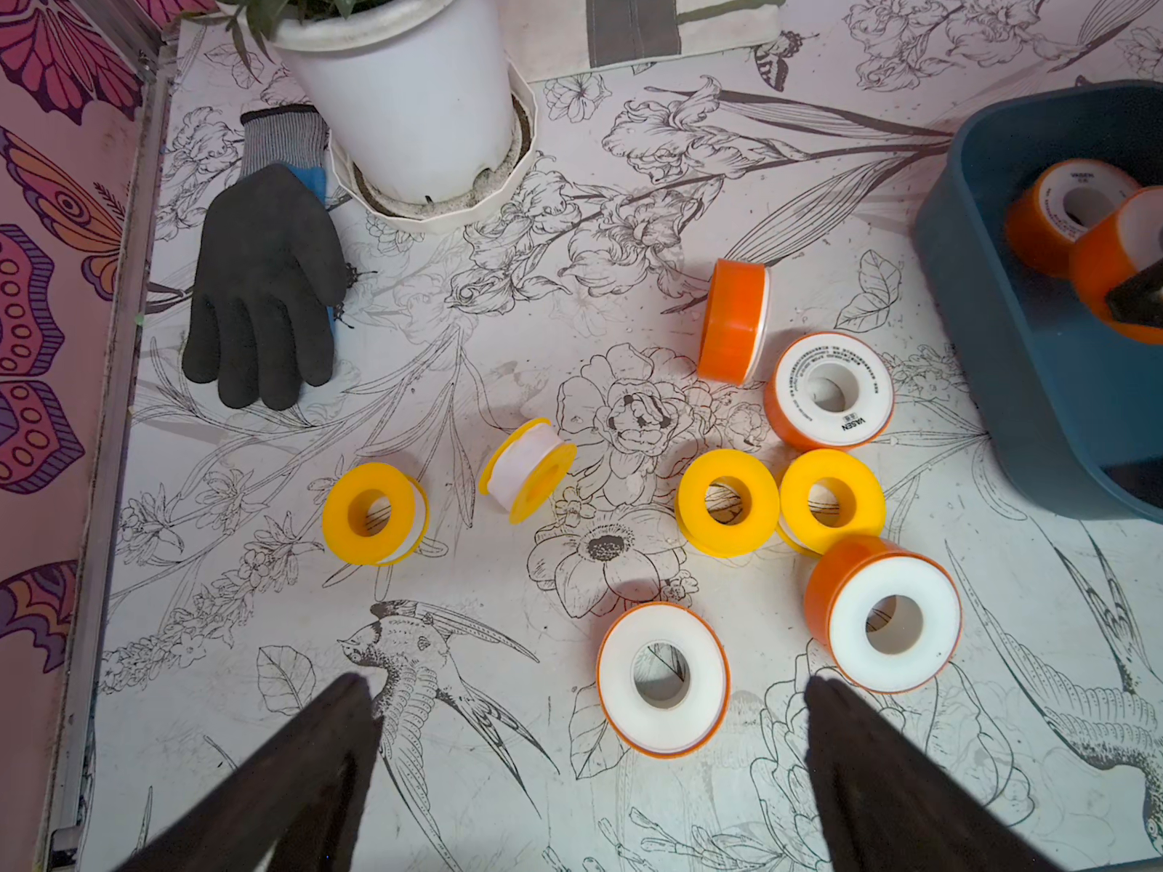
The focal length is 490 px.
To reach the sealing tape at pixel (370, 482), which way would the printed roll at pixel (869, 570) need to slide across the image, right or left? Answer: Left.
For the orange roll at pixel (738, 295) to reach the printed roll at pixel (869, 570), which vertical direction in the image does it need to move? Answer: Down.
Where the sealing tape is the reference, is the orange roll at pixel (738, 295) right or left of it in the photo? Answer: Right.
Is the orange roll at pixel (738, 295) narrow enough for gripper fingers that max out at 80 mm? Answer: Yes.
